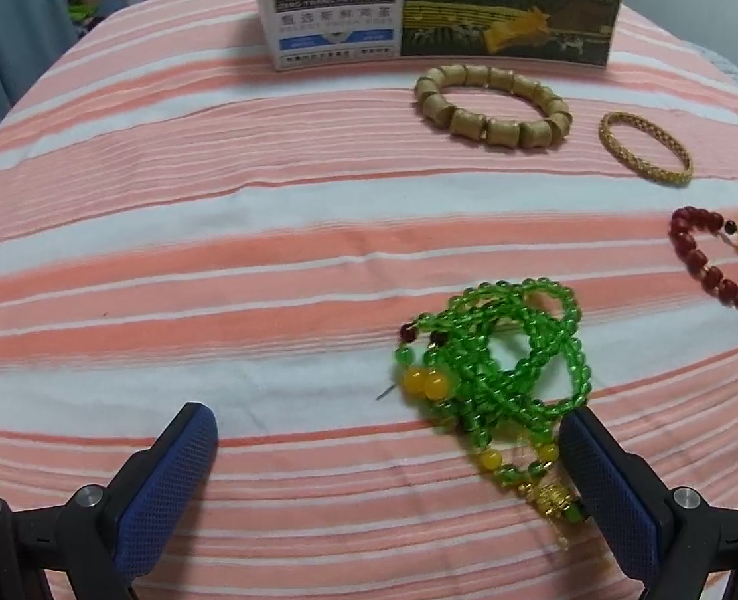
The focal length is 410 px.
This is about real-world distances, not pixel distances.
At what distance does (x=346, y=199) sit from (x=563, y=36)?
237mm

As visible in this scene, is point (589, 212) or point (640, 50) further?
point (640, 50)

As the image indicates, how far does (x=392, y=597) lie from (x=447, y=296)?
9.7cm

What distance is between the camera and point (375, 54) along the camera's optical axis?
0.24m

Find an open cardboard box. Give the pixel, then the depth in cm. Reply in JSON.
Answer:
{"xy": [437, 12], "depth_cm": 22.1}

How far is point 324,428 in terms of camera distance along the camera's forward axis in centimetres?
11.2

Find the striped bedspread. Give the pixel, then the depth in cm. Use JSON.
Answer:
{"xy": [191, 252], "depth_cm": 15.0}

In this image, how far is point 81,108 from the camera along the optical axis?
0.774 feet

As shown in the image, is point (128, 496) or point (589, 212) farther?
point (589, 212)

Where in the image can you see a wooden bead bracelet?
(493, 109)

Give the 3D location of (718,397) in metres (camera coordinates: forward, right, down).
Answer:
(0.110, 0.132, 0.038)

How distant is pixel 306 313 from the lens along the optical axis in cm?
13.4

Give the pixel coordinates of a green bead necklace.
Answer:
[496,365]

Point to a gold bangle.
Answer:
[646,145]

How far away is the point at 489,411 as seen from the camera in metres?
0.11

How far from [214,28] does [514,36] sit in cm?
27.2

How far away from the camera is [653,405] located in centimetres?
11.1

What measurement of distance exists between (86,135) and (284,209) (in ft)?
0.59

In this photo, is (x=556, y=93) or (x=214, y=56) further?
(x=214, y=56)

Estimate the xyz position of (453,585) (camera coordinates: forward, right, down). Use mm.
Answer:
(86, 21, 74)

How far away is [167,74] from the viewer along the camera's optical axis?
25.1cm

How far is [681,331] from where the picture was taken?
127mm
